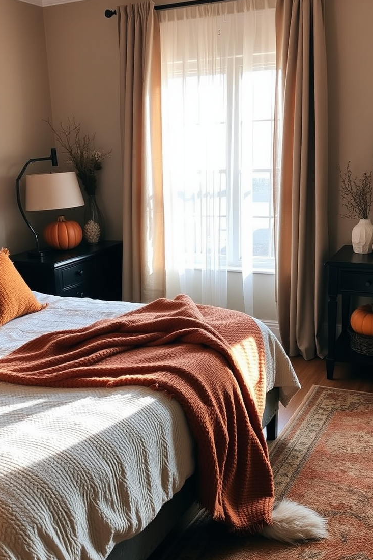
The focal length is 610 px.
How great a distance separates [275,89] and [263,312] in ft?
5.17

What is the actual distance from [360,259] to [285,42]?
4.95 feet

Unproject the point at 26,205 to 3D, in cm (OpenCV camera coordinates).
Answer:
(-115, -53, 441)

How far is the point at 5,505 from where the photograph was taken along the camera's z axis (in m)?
1.46

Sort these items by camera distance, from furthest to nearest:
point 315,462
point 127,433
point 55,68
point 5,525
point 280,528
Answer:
point 55,68 > point 315,462 > point 280,528 > point 127,433 > point 5,525

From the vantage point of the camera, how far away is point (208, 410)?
214cm

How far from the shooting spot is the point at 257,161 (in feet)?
14.3

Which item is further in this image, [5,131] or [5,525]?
[5,131]

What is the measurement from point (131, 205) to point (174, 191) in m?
0.36

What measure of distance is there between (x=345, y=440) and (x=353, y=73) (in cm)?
237

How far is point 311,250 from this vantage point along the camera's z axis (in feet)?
13.9

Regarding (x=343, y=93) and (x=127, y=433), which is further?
(x=343, y=93)

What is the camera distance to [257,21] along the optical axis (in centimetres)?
419

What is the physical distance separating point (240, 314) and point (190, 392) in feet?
2.89

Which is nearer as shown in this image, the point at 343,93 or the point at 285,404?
the point at 285,404

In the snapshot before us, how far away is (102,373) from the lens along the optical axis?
2199mm

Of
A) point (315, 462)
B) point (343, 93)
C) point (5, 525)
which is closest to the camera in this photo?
point (5, 525)

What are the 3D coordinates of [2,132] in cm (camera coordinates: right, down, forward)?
(-135, -108, 452)

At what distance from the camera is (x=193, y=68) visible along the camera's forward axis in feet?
14.5

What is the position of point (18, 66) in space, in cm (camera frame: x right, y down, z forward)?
(-127, -160, 466)

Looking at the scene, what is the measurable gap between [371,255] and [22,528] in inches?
118

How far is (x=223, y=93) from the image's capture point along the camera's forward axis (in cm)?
434

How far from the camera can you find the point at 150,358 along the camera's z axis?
92.1 inches
